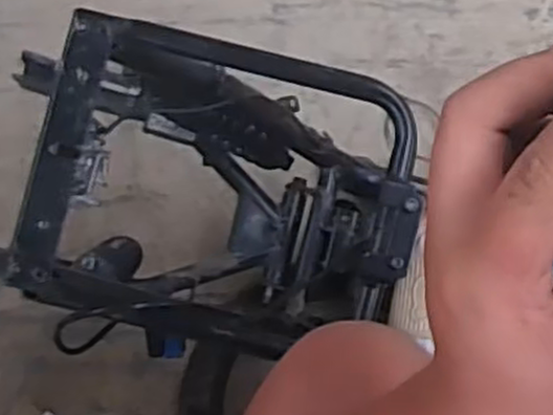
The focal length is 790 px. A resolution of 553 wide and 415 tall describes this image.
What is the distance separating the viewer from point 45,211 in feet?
1.880

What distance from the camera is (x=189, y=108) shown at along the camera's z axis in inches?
29.05

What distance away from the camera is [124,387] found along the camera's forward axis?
3.248ft

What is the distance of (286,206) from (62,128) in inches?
14.48

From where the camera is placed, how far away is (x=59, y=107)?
582 mm

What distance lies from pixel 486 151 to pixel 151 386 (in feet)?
2.702

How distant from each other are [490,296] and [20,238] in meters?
0.423

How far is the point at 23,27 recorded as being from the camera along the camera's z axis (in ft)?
3.701

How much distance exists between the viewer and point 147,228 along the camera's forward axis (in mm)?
1033

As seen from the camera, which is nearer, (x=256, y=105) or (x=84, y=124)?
(x=84, y=124)

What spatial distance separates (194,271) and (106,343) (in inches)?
7.72

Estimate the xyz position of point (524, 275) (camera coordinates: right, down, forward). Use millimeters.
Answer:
(70, 19, 219)

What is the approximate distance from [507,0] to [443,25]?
0.308ft

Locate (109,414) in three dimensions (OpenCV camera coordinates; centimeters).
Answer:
(-21.0, 26.1, 98.9)

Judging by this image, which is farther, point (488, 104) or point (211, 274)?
point (211, 274)

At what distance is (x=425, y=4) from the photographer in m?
1.079

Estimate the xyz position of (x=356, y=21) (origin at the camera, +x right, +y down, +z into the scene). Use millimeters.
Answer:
(109, -251, 1083)

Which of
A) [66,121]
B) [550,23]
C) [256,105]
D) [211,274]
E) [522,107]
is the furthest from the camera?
[550,23]

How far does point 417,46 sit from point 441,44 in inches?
1.28

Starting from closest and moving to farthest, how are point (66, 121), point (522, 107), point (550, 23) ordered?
point (522, 107), point (66, 121), point (550, 23)

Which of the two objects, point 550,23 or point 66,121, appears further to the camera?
point 550,23

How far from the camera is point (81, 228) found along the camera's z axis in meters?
1.009

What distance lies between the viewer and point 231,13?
1090mm
